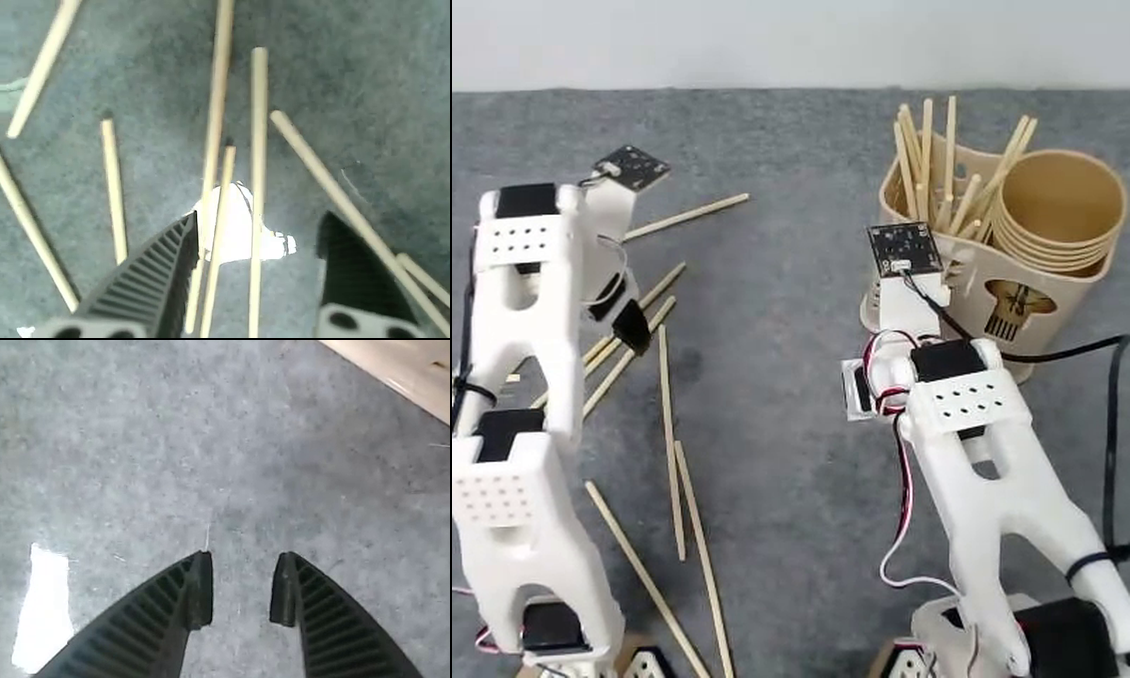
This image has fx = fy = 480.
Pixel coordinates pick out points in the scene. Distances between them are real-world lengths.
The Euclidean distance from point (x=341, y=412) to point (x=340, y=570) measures 55 mm.
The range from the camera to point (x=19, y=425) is 170 mm.
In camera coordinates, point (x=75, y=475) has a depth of 170 mm.
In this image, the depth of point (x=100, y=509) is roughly 171 mm.
